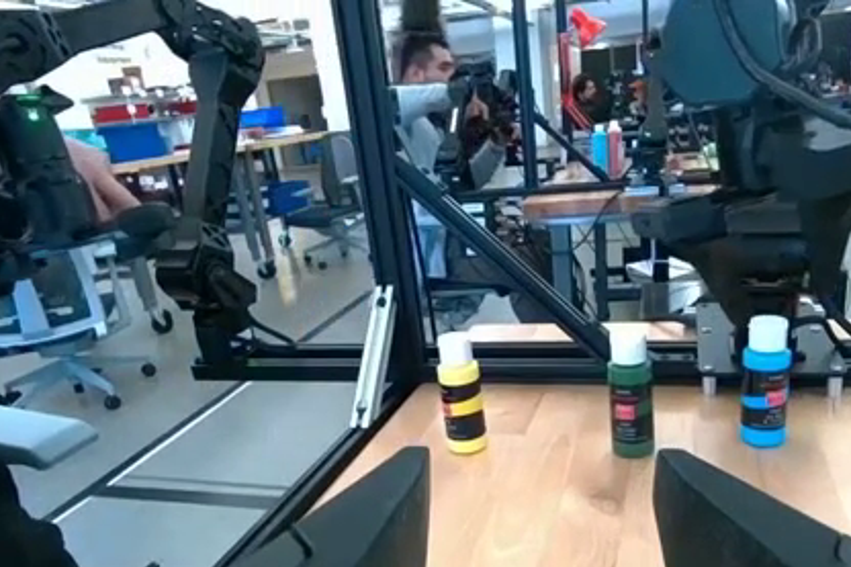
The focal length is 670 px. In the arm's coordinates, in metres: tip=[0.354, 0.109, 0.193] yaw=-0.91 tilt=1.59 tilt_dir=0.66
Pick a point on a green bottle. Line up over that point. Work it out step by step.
Green bottle: pixel (629, 357)
Going straight down, the gripper lands: below the picture
Gap right in the picture ≈ 0.081 m
Gap up in the picture ≈ 0.376 m
Picture right, in the arm's axes = (cos(yaw), sin(yaw)) = (cos(-0.91), sin(-0.91)) = (0.614, -0.790)
Picture up, in the arm's axes = (-sin(yaw), cos(yaw)) = (0.790, 0.614)
Move = gap right × picture right + gap up × picture up = 0.081 × (0.614, -0.790) + 0.376 × (0.790, 0.614) = (0.347, 0.167) m
Goal = tip + move = (0.354, 0.109) + (0.347, 0.167) = (0.701, 0.276) m
Length of the move = √(0.347² + 0.167²) = 0.385 m
Lined up before moving (within 0.02 m)? 0.385 ≥ 0.02, so no
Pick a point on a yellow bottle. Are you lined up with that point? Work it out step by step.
Yellow bottle: pixel (457, 369)
Going straight down, the gripper lands: below the picture
Gap right in the picture ≈ -0.052 m
Gap up in the picture ≈ 0.406 m
Picture right, in the arm's axes = (cos(yaw), sin(yaw)) = (cos(-0.91), sin(-0.91)) = (0.614, -0.790)
Picture up, in the arm's axes = (-sin(yaw), cos(yaw)) = (0.790, 0.614)
Move = gap right × picture right + gap up × picture up = -0.052 × (0.614, -0.790) + 0.406 × (0.790, 0.614) = (0.289, 0.290) m
Goal = tip + move = (0.354, 0.109) + (0.289, 0.290) = (0.643, 0.399) m
Length of the move = √(0.289² + 0.290²) = 0.409 m
Lined up (within 0.02 m)? 0.409 ≥ 0.02, so no
